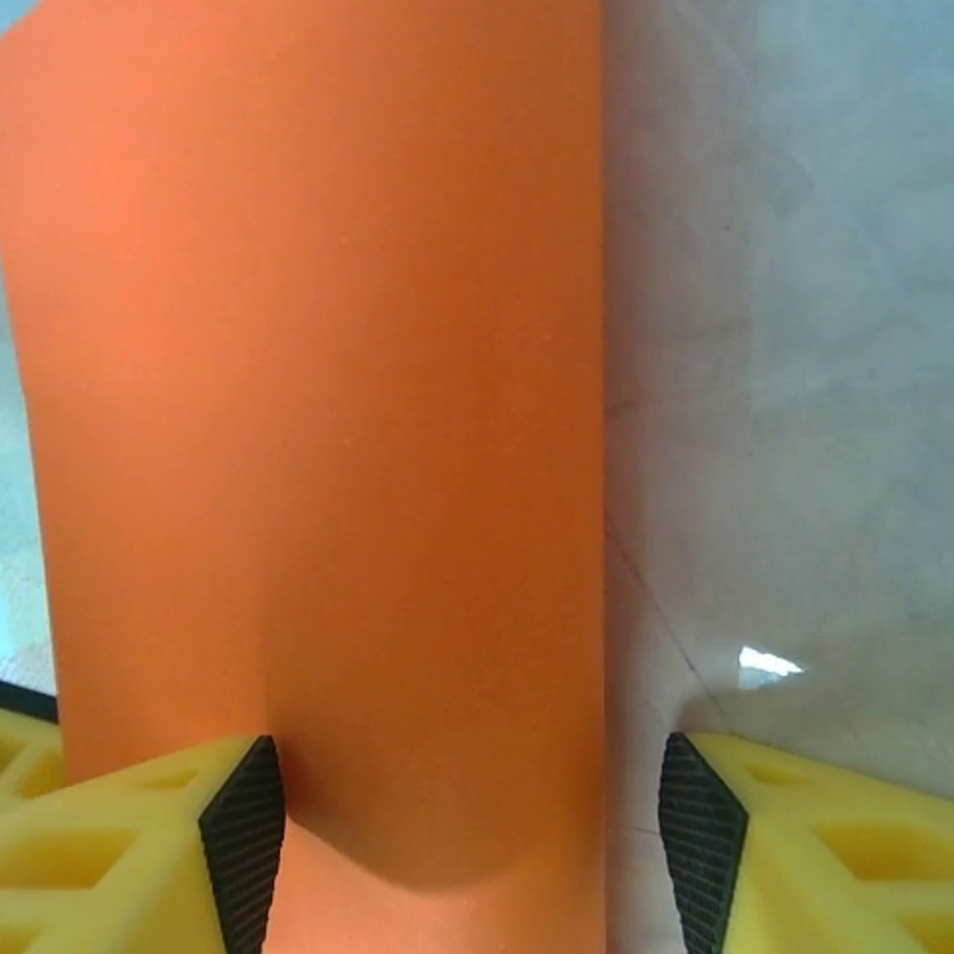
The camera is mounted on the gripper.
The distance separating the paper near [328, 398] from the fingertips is 5 centimeters.
